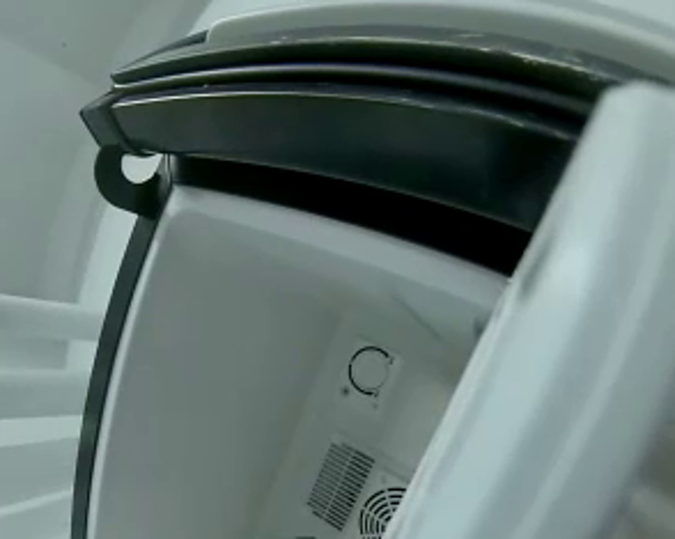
**How far away does the point at x=168, y=122 sit from the point where this was shot, in centimetres?**
11.8 cm

**Find the depth of the point at x=92, y=269. Measure in centimetres.**
136.4 cm

**Judge whether the point at x=347, y=97 lies more than 19 cm away from the camera. Reply YES or NO.**
NO

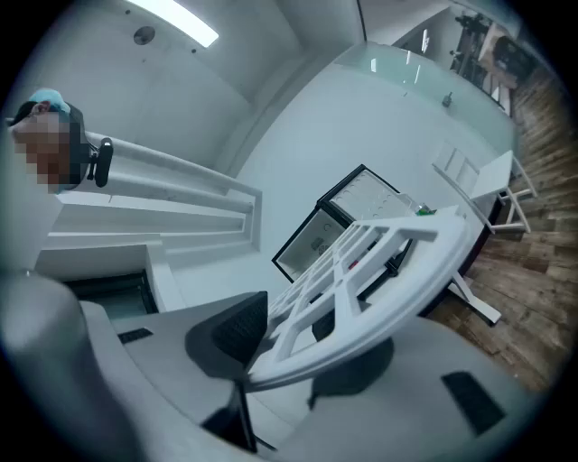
**How far away does the point at x=286, y=124 sit from the point where this was shot, in centimetres?**
133.3 cm

**Find the depth of the point at x=339, y=185. Measure in centimetres.**
63.2 cm

**Judge whether the point at x=248, y=217 lies more than 60 cm away from the camera. Reply YES or NO.**
YES

